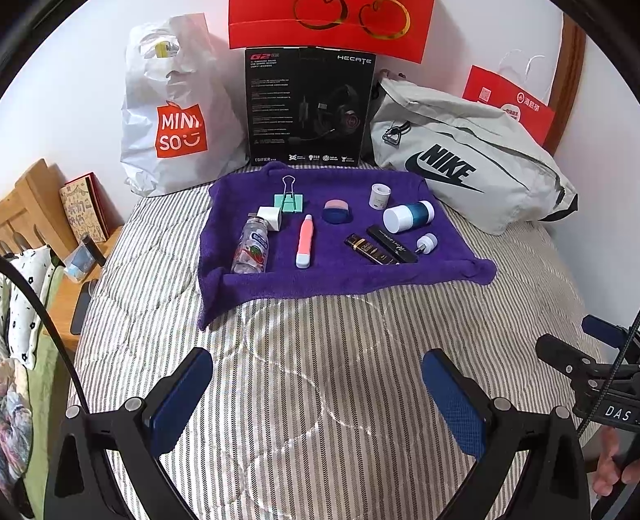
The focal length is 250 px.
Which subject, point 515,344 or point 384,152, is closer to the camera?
point 515,344

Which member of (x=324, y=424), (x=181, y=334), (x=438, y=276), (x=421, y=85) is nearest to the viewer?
(x=324, y=424)

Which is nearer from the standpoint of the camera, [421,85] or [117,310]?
[117,310]

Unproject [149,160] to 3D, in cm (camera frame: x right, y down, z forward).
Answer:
(-28.1, -17.0, 32.5)

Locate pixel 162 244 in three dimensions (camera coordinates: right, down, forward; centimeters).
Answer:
(-23.2, -2.6, 32.0)

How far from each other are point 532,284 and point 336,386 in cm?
37.1

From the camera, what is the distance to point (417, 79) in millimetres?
394

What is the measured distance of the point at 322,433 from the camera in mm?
186

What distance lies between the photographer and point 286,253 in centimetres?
31.3

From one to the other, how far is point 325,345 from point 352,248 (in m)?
0.130

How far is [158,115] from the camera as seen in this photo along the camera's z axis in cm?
28.0

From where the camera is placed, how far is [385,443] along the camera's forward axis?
180 millimetres

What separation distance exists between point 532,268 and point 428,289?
25.7cm

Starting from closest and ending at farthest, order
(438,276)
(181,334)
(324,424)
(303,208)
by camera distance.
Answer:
(324,424), (181,334), (438,276), (303,208)

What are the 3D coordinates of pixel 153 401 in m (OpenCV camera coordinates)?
(-0.056, 0.046, 0.061)

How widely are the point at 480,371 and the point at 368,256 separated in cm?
19.6

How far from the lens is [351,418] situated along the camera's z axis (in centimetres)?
19.6

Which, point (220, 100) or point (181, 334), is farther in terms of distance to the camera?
point (220, 100)

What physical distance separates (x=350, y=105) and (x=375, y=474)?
0.505m

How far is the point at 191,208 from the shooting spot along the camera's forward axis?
0.373 metres

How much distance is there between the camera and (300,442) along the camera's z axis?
179mm

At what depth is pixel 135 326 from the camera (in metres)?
0.237

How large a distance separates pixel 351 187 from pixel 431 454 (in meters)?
0.387
